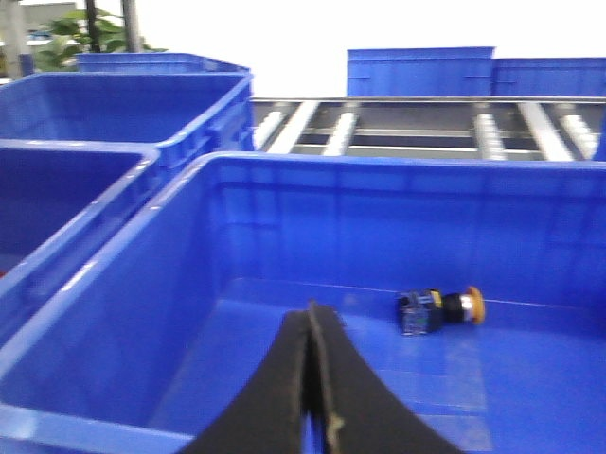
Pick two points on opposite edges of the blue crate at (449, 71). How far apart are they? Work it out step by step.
True size ≈ 34.5 cm
Edges: (348, 71), (490, 71)
Apparent size = 490 - 348 = 142 px
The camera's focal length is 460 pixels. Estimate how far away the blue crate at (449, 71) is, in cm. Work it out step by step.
Depth = focal length · true size / apparent size = 460 · 34.5 / 142 = 111.8 cm
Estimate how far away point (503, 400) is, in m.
0.381
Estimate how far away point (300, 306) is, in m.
0.491
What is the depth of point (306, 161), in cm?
44.4
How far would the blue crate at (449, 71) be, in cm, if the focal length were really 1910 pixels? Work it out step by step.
Depth = focal length · true size / apparent size = 1910 · 34.5 / 142 = 464.0 cm
